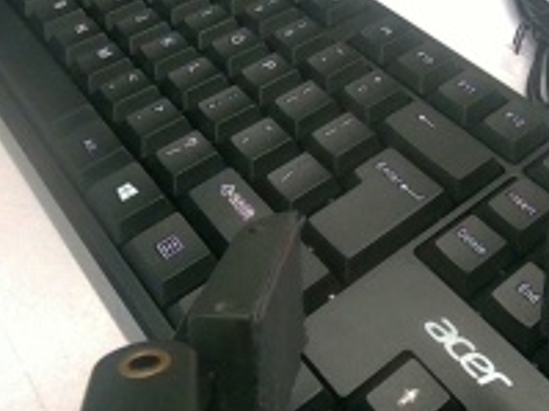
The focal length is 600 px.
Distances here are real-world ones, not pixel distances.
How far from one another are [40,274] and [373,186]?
0.10m

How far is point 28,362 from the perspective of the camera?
16.3cm

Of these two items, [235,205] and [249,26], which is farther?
[249,26]

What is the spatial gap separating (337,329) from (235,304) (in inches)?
2.65

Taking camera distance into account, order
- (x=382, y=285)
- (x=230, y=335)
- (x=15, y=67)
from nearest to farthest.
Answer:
(x=230, y=335), (x=382, y=285), (x=15, y=67)

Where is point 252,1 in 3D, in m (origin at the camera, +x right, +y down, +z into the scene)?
(-0.007, -0.073, 0.220)

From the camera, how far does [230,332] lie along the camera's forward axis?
0.07 meters

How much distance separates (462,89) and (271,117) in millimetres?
58

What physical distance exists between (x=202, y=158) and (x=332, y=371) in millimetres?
72

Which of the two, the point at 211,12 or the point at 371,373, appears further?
the point at 211,12

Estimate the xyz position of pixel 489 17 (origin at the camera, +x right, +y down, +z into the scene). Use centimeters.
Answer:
(8.9, -7.8, 23.9)

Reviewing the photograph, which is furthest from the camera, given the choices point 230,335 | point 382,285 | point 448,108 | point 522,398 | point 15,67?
point 15,67

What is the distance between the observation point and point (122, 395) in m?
0.07

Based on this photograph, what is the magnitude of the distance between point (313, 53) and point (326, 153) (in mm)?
48

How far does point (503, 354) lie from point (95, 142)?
128 mm

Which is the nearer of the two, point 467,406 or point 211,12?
point 467,406

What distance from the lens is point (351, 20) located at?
0.692 ft

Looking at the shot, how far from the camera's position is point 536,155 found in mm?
160

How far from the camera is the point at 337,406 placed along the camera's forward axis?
128 millimetres

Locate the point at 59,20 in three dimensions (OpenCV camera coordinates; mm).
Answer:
(-74, -65, 227)

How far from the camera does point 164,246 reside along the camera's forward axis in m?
0.16

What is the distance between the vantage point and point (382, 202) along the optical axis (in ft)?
0.50

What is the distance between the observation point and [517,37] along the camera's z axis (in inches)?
8.62
